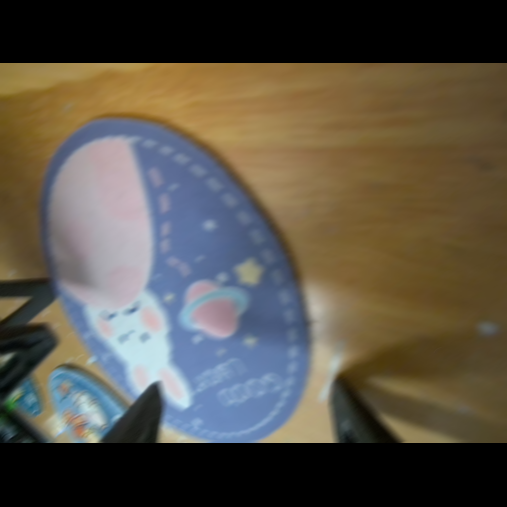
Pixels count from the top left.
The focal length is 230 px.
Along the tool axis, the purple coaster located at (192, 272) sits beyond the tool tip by 30 mm.
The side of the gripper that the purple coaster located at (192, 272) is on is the left.
